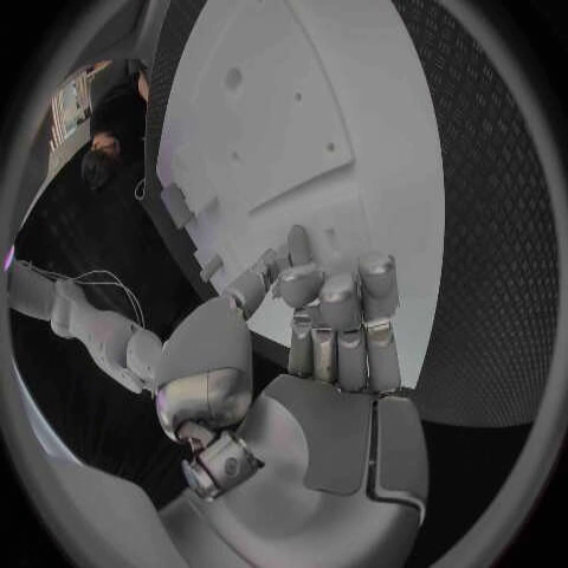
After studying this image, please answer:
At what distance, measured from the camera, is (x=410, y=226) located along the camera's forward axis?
0.080m

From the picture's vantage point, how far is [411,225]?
7.9cm

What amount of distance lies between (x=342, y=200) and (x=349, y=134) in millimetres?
33

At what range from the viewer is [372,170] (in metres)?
0.076

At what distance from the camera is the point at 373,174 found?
0.077 metres

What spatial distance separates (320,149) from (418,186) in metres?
0.058

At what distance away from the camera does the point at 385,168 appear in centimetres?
7.1

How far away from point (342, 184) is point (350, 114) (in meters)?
0.035

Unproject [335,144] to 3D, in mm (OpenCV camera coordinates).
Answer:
(26, -61, 73)

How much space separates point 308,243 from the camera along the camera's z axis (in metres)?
0.121

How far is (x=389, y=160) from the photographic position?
6.7cm

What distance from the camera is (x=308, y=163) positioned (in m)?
0.088

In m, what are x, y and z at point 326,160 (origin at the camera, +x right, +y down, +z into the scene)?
(0.022, -0.057, 0.081)

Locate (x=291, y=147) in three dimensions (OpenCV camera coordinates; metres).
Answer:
(0.003, -0.070, 0.088)

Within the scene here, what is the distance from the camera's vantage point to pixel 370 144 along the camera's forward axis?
0.068 m
